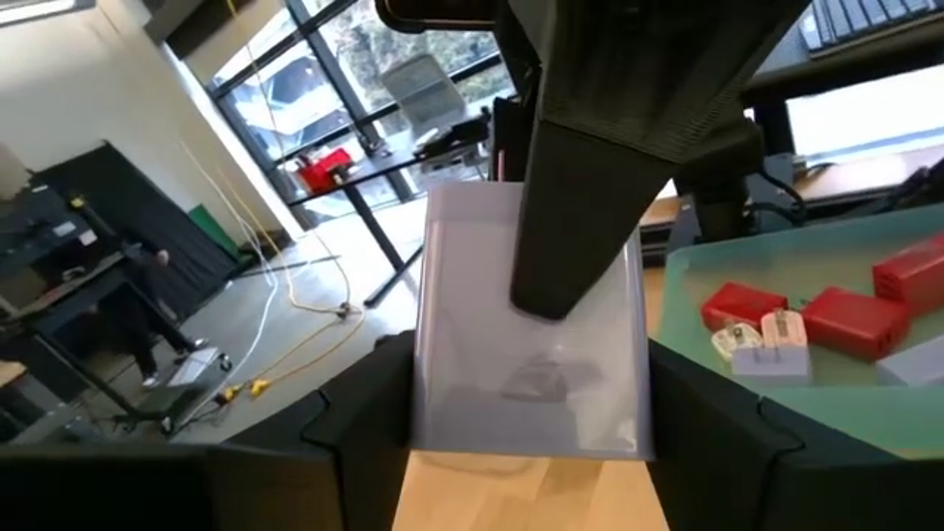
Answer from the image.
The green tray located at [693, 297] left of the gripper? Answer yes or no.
no

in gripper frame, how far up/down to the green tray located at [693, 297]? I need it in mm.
down: 129

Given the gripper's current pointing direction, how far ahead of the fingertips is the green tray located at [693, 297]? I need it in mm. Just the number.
336

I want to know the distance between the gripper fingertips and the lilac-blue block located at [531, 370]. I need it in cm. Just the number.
2.0

